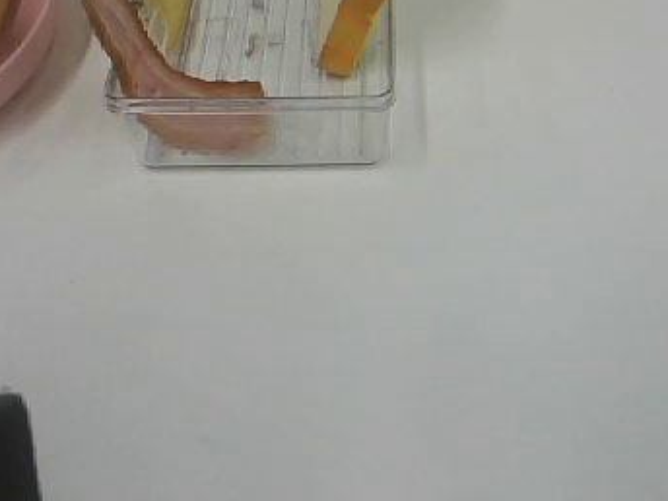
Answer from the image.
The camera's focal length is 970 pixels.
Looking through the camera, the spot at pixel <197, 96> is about 45.3cm away.
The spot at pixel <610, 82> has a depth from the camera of 50.6cm.
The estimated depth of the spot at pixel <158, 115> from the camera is 45.0cm.
